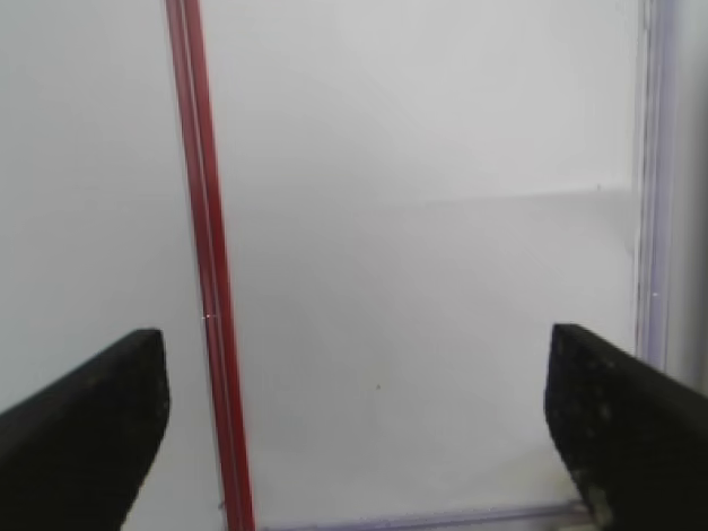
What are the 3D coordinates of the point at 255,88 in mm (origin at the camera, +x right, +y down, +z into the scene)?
(-34, -61, 189)

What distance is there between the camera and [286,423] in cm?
22.3

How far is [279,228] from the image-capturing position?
203 mm

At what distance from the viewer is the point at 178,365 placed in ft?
0.704

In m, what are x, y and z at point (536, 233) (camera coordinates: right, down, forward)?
(0.069, -0.012, 0.208)

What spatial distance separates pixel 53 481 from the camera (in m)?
0.081

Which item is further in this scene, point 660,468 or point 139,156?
point 139,156

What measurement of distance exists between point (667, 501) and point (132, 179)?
0.590 ft

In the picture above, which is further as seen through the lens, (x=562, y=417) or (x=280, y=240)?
(x=280, y=240)

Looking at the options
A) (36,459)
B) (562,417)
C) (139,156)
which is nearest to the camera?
(36,459)

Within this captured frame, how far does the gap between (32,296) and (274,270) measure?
8.9cm

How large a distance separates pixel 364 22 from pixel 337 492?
0.181 metres

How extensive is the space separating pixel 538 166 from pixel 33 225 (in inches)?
7.20

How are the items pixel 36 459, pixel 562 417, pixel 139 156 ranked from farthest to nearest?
1. pixel 139 156
2. pixel 562 417
3. pixel 36 459

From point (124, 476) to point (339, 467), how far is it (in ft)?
0.448

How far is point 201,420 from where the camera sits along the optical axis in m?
0.221

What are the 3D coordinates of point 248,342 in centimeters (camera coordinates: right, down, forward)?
(-4.0, 2.9, 21.4)

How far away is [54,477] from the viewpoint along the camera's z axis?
3.21 inches

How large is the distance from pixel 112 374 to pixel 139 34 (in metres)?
0.132

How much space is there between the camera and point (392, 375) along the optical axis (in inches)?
8.66

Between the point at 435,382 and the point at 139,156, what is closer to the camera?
the point at 139,156

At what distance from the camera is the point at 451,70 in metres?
0.191

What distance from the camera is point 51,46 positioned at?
7.21 inches
